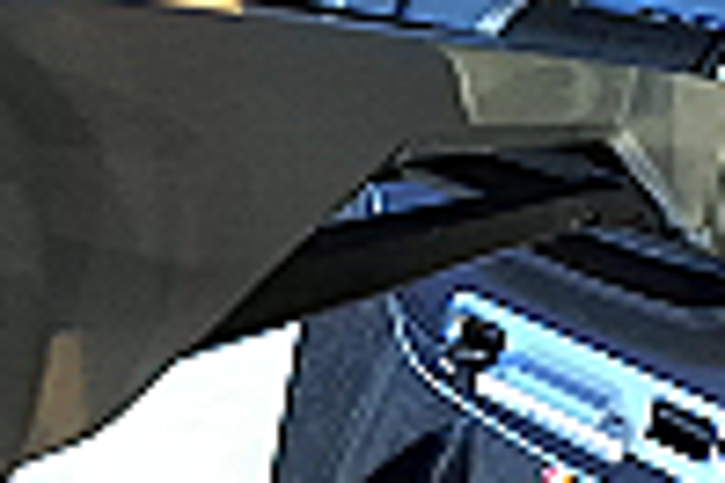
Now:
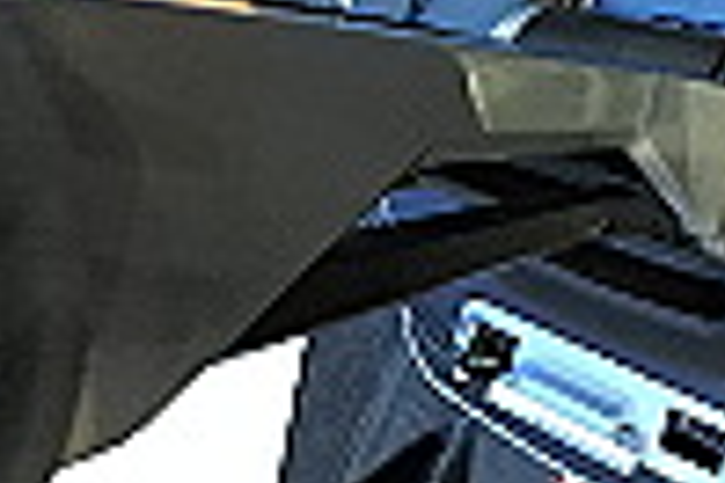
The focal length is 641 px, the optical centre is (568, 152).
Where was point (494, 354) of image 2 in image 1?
[483, 347]
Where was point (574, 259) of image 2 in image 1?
[563, 252]
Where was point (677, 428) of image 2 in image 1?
[669, 420]
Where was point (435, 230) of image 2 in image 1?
[416, 222]
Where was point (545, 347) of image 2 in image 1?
[536, 340]
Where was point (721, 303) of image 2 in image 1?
[708, 295]
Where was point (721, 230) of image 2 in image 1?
[706, 223]
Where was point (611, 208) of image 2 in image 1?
[595, 201]
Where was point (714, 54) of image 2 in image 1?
[699, 47]
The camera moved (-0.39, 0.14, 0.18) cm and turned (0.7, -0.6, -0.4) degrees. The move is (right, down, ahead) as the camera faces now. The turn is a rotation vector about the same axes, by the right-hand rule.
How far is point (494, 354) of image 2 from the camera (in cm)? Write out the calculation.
In image 1: (483, 347)
Lens distortion: small
Corrected for the turn = (483, 347) rotated by (-0.7, 0.6, 0.4) degrees = (488, 355)
Parallax in x = 488 - 494 = -6 px, too small to triangulate
Estimated depth ≈ 46.4 cm
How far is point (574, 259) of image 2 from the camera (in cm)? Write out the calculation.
In image 1: (563, 252)
Lens distortion: small
Corrected for the turn = (563, 252) rotated by (-0.7, 0.6, 0.4) degrees = (569, 260)
Parallax in x = 569 - 574 = -5 px, too small to triangulate
Estimated depth ≈ 44.0 cm
